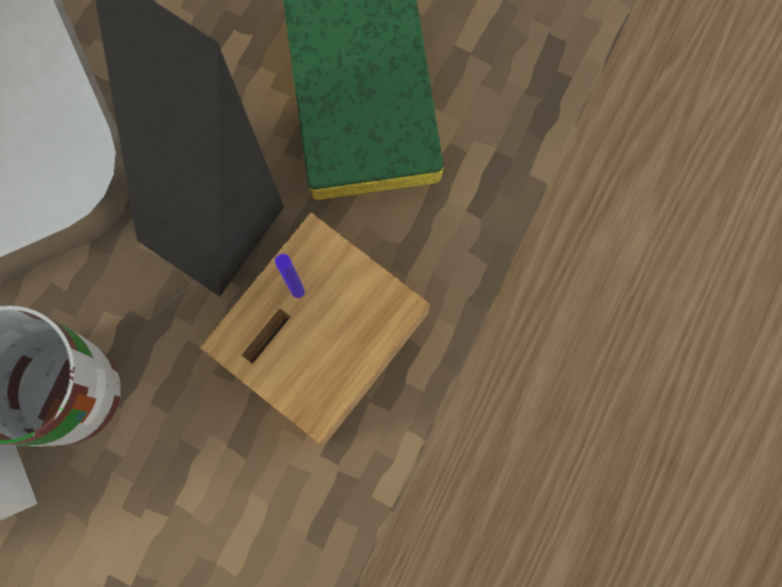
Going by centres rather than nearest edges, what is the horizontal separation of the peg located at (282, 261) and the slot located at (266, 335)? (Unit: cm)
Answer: 2.6 centimeters.
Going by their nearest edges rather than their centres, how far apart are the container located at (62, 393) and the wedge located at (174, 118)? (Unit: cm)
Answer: 5.6 centimeters.
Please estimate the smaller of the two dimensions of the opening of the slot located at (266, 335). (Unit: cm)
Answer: 0.7 centimeters.
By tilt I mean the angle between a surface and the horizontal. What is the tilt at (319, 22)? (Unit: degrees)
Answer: 0°.
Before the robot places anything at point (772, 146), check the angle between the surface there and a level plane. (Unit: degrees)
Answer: 0°.
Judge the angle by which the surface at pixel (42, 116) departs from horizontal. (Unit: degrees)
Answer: 0°.
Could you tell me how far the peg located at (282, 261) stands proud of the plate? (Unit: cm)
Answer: 6.7 centimeters.
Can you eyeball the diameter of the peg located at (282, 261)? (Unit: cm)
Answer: 0.7 centimeters.
